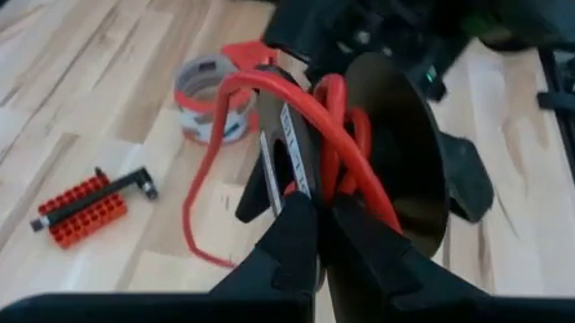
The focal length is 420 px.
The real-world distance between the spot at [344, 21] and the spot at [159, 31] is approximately 40 centimeters.
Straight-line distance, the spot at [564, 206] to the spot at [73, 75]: 55 centimeters.
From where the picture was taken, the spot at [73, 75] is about 48 centimeters away.
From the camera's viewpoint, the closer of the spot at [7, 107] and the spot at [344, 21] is the spot at [344, 21].
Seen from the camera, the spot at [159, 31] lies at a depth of 54 centimeters.
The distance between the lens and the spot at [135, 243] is 37 centimeters.
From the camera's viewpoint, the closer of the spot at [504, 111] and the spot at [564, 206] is the spot at [564, 206].
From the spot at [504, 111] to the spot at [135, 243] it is 43 centimeters.
